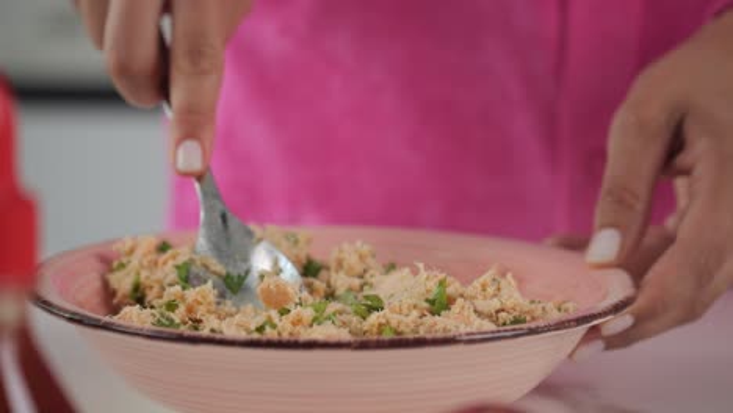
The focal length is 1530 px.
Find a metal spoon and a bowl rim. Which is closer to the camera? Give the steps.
Metal spoon: pixel (229, 232), depth: about 60.4 cm
Bowl rim: pixel (331, 343), depth: about 46.7 cm
Compare the depths: 46.7 < 60.4
Closer to the camera: bowl rim
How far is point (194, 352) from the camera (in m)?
0.48
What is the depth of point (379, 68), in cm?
78.3
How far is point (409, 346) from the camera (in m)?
0.47
